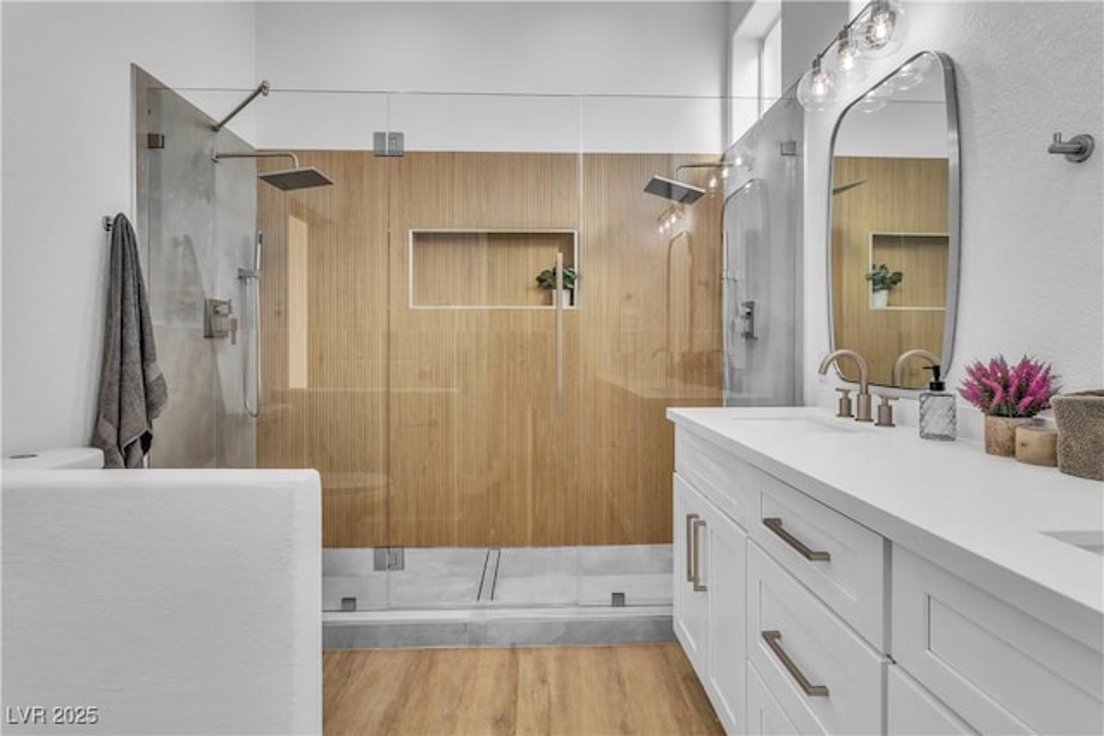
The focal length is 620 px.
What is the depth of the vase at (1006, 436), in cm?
124.0
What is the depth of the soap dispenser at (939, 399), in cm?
145.0
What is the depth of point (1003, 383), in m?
1.238
